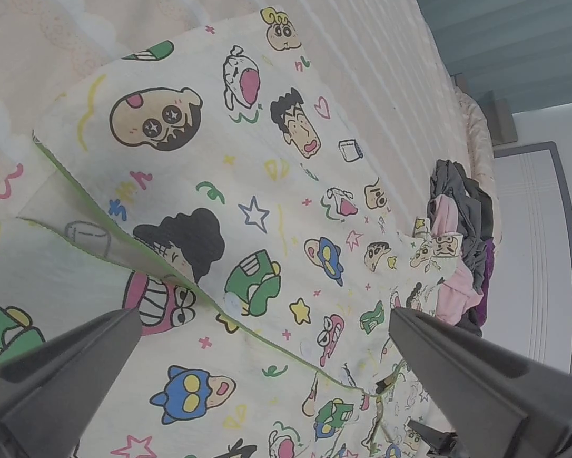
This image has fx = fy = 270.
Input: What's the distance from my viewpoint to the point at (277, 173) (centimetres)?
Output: 20.2 centimetres
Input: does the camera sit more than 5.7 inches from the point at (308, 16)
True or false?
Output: true
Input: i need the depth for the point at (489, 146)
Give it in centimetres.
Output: 112.0 centimetres
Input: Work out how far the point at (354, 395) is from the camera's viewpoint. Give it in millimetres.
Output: 295 millimetres
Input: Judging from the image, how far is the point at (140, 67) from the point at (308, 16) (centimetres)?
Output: 22.9 centimetres
